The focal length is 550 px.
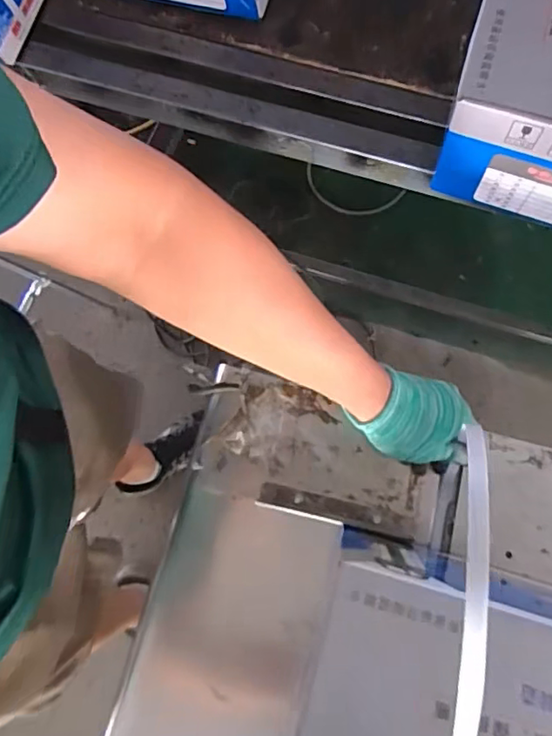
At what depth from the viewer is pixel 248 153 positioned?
50.52 inches

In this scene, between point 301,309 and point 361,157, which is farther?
point 361,157

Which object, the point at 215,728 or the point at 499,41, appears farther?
the point at 215,728

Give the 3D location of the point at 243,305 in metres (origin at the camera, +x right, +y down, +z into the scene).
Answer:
(-0.020, -0.048, 0.380)

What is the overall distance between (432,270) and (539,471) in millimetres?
847

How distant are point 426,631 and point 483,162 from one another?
1.252ft

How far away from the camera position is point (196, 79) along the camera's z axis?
2.018 ft

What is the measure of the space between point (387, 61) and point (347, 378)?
0.414 m

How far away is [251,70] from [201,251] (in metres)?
0.390

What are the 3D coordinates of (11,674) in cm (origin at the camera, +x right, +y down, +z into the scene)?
(-25.6, 28.9, 67.1)

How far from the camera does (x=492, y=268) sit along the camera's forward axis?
1448mm

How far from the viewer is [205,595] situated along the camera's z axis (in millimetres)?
847

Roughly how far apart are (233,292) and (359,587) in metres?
0.226

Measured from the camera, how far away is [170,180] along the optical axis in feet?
1.082

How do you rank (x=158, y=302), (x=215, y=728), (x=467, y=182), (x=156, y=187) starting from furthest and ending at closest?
(x=215, y=728), (x=467, y=182), (x=158, y=302), (x=156, y=187)

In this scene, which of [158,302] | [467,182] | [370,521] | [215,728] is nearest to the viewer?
[158,302]

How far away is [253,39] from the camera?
608 mm

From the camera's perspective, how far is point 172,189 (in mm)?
330

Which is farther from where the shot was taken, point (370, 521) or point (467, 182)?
point (370, 521)

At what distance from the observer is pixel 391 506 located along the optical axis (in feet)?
1.938

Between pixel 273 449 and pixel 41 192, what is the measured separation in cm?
39.3

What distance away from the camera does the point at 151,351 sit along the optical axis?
143.3 centimetres

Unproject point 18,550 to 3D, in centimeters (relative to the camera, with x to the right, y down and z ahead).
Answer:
(-19.6, 13.1, 50.4)
